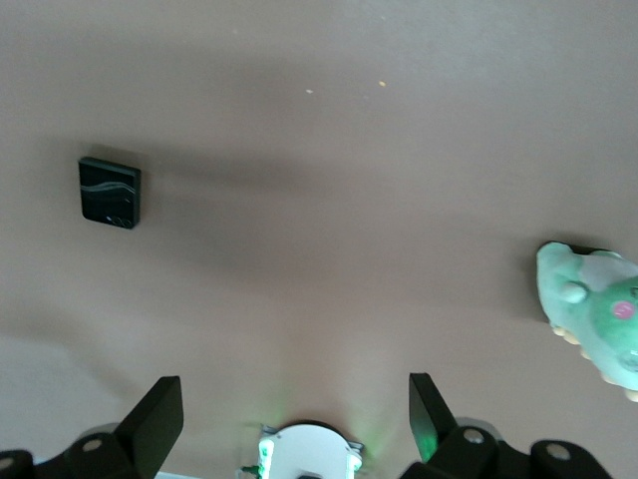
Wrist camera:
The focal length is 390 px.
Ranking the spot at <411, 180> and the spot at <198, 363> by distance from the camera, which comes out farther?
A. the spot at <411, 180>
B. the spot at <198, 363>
B
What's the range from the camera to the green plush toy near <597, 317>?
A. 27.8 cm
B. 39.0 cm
B
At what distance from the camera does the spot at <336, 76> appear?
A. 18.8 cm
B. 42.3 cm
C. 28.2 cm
B
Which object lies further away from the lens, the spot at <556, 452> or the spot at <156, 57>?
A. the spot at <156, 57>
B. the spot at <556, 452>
A
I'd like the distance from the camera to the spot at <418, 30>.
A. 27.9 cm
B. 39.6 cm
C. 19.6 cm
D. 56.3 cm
B
